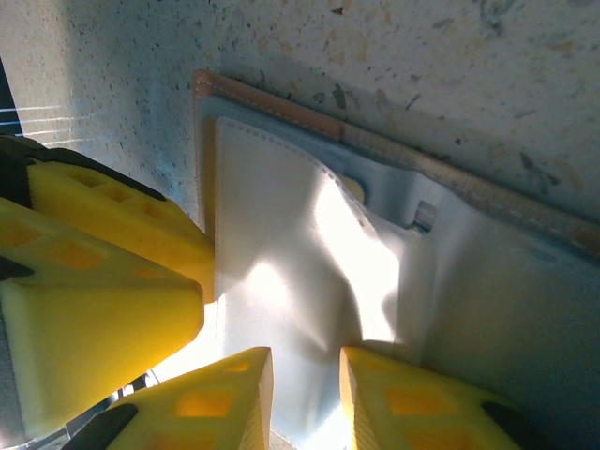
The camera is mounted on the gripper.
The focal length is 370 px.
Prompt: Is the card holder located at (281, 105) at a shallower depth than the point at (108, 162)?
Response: yep

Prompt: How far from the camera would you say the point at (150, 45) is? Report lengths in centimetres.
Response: 13.5 centimetres

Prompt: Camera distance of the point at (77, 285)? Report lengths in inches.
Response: 2.7 inches

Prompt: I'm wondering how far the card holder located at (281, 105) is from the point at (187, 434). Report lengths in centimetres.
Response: 7.2 centimetres

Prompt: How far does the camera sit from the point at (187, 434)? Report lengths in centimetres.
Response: 5.7 centimetres

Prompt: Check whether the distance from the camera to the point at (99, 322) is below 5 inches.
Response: yep

